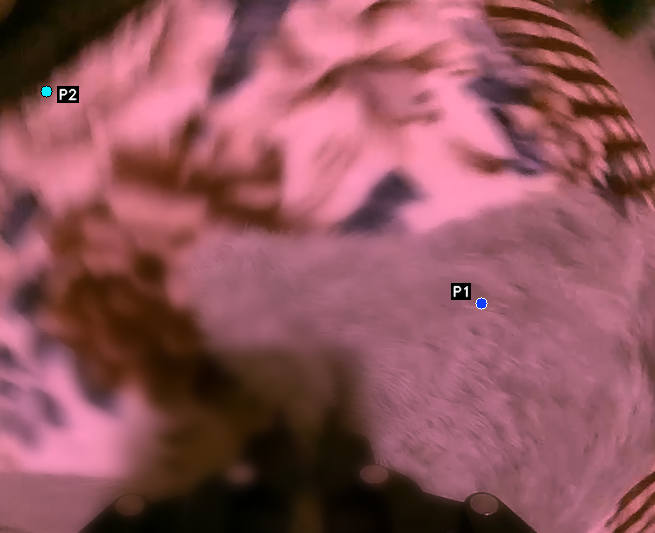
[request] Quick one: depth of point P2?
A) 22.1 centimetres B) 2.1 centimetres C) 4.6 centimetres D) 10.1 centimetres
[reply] D) 10.1 centimetres
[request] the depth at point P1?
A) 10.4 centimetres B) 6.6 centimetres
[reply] A) 10.4 centimetres
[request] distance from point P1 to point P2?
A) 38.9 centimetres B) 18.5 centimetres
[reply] B) 18.5 centimetres
